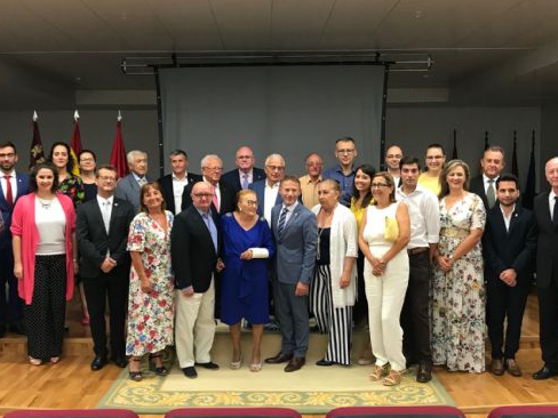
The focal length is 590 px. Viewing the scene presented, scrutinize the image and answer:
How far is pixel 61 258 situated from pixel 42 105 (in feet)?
22.1

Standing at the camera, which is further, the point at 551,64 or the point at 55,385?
the point at 551,64

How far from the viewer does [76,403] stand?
3.61 m

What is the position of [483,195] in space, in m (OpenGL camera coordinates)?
(1.50, 0.10, -4.35)

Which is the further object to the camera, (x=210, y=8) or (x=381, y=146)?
(x=381, y=146)

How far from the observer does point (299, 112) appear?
7.03 metres

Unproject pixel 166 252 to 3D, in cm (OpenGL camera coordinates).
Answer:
(-76, -30, -392)

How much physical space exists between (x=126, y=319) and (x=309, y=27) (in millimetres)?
3206

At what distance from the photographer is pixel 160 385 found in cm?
392

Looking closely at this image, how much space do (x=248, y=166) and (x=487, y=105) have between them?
7262 mm

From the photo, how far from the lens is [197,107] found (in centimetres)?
694

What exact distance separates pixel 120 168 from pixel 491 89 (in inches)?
217

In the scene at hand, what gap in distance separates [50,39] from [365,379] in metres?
4.67

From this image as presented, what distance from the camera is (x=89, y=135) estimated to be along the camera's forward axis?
11.1 m

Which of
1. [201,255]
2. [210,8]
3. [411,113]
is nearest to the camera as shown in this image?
[201,255]

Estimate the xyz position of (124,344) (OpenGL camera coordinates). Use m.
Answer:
(-1.14, -1.00, -4.29)

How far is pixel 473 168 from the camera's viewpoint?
1123 centimetres

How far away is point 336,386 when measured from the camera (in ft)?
12.8

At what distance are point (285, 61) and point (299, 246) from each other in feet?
12.2

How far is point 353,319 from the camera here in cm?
459

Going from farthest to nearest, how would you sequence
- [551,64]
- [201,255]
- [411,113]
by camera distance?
[411,113] > [551,64] > [201,255]

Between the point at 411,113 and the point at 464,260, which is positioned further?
the point at 411,113

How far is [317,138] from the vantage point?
7.09 m
